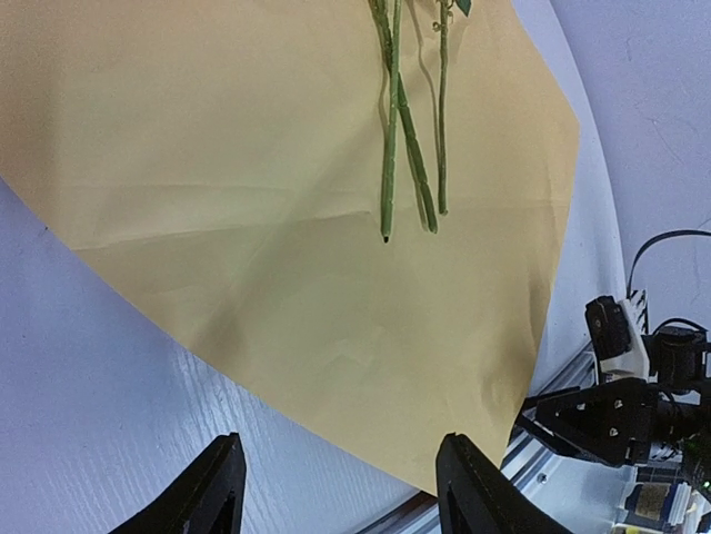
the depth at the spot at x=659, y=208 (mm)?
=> About 508mm
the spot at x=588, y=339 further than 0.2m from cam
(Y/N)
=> Y
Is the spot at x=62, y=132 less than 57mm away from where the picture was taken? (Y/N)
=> N
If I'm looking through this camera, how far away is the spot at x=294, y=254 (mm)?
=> About 200mm
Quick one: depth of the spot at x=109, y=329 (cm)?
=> About 14.3cm
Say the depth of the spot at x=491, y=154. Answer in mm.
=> About 319mm
